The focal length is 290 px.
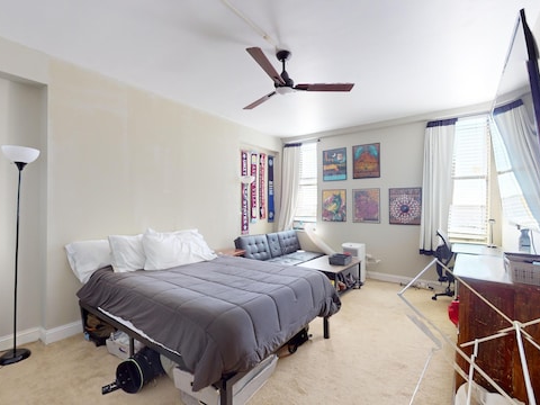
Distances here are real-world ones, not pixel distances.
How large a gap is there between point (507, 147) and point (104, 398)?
295 centimetres

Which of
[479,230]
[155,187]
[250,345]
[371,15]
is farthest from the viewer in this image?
[479,230]

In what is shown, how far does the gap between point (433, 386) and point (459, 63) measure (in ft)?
9.68

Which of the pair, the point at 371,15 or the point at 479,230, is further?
the point at 479,230

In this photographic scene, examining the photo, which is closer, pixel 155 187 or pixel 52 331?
pixel 52 331

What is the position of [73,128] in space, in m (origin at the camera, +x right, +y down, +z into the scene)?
(-2.05, -0.77, 2.84)

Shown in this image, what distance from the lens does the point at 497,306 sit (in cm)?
167

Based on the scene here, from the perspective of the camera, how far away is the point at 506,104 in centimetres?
156

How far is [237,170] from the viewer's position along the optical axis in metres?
5.06

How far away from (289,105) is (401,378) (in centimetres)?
335

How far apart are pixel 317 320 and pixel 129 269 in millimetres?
2152

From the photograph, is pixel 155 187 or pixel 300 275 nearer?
pixel 300 275

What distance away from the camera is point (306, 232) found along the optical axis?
560 centimetres

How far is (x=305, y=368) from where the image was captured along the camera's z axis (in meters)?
2.39

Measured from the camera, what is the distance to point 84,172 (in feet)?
9.63

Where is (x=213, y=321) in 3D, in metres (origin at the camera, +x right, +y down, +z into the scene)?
(-0.35, 0.72, 1.74)

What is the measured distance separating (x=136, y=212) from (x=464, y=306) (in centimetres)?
324

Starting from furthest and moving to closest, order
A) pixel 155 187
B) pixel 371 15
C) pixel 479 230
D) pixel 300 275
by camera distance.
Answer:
pixel 479 230 > pixel 155 187 > pixel 300 275 > pixel 371 15

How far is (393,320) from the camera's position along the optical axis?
3.43 metres

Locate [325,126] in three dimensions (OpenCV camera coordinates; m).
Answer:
(0.97, -1.37, 5.34)

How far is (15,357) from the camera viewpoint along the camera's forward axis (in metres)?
2.31

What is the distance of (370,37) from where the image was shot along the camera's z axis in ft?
8.37

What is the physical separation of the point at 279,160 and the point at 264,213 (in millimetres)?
1211
